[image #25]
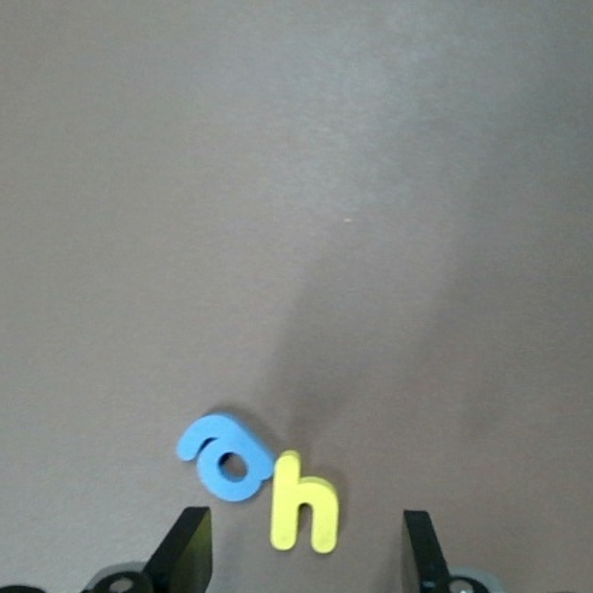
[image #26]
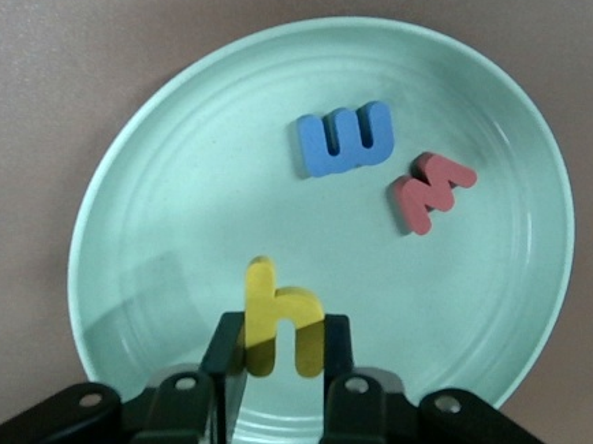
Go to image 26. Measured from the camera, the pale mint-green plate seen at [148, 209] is 203 millimeters away.
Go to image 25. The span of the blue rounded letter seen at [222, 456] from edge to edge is 33 millimeters.
